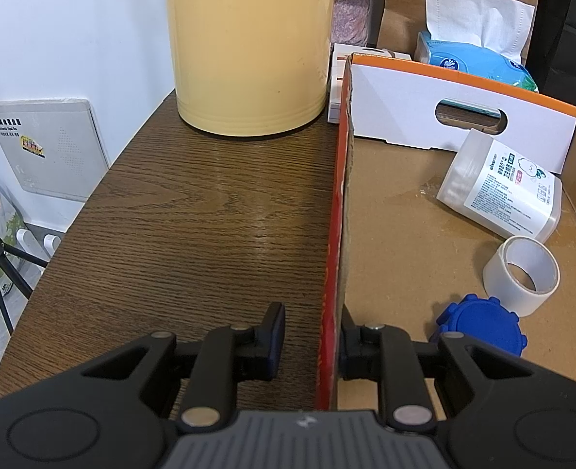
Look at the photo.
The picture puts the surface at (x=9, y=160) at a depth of 33.2 in.
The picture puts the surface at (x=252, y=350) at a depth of 4.0 in.
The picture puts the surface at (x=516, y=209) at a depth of 7.9 in.
